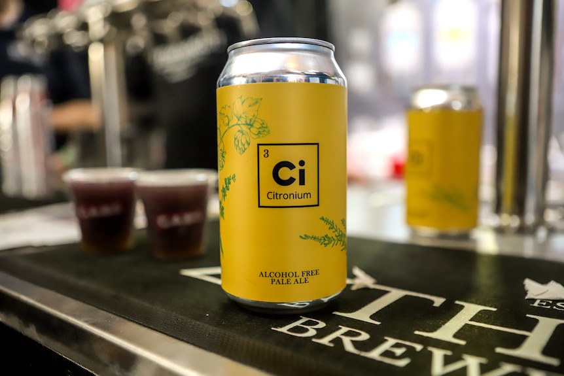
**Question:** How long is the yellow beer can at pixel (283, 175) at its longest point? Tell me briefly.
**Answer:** Somewhere around 144 mm.

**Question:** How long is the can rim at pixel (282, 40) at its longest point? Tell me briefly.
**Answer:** Somewhere around 54 mm.

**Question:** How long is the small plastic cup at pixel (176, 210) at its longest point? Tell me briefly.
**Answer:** Somewhere around 64 mm.

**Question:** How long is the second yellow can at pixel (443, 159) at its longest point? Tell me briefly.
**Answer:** Somewhere around 116 mm.

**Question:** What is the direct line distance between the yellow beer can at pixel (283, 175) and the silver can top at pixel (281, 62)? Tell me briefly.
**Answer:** About 58 mm.

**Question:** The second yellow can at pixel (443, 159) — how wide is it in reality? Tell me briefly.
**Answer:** The second yellow can at pixel (443, 159): about 55 mm.

